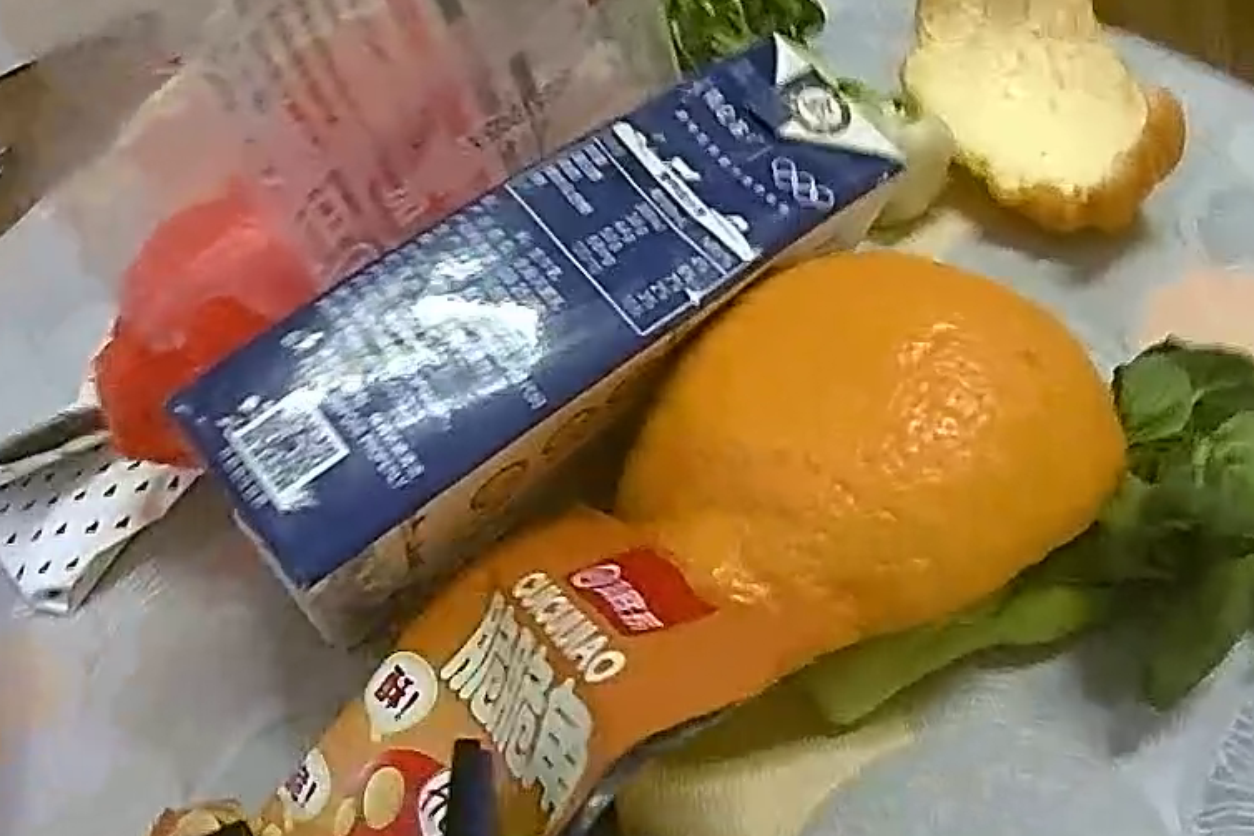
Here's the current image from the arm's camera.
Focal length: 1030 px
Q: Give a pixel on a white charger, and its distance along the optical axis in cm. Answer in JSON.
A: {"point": null, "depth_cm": null}
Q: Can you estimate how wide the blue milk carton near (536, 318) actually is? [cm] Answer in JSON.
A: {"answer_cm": 4}
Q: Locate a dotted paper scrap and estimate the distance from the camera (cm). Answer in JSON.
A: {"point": [70, 517], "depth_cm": 24}
